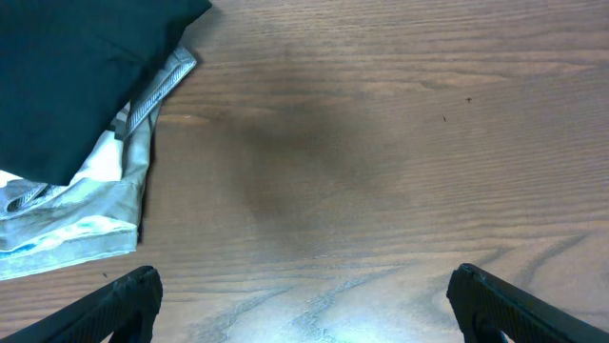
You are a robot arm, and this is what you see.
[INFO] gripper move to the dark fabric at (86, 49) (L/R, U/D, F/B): Left 0.176 m, then up 0.053 m, then forward 0.192 m
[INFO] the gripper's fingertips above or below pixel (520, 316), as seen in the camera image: Above
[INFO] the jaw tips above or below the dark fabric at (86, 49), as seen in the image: Below
